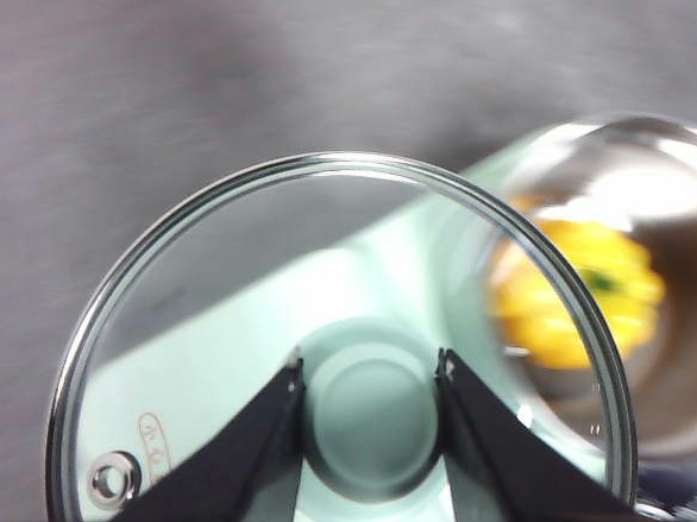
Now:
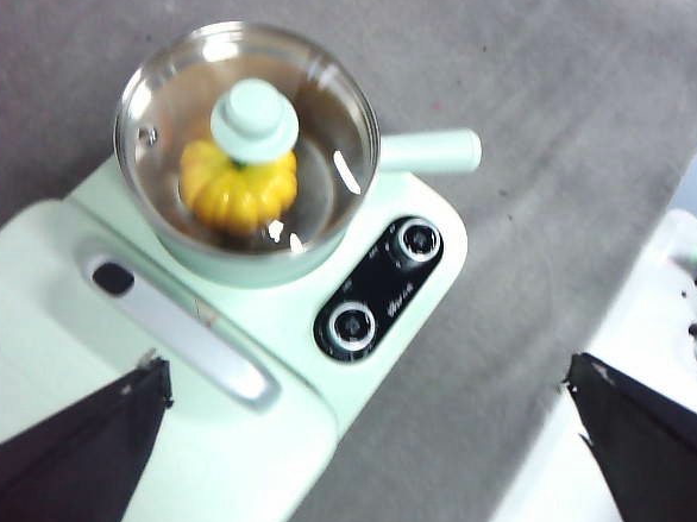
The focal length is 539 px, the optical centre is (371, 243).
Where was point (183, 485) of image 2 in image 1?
out of view
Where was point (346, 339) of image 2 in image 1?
out of view
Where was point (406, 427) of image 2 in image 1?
out of view
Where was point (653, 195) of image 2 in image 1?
out of view
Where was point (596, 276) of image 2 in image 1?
out of view
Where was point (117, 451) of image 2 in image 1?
on the gripper
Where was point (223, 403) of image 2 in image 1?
out of view
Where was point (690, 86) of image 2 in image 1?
out of view
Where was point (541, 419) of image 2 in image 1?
out of view
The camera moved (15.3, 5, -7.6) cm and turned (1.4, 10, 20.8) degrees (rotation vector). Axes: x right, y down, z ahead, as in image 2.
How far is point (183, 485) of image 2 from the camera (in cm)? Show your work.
Match in image 1: out of view, so can't triangulate
Depth by eye ≈ 32.2 cm
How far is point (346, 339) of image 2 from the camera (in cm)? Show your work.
Match in image 1: out of view, so can't triangulate
Depth by eye ≈ 37.9 cm
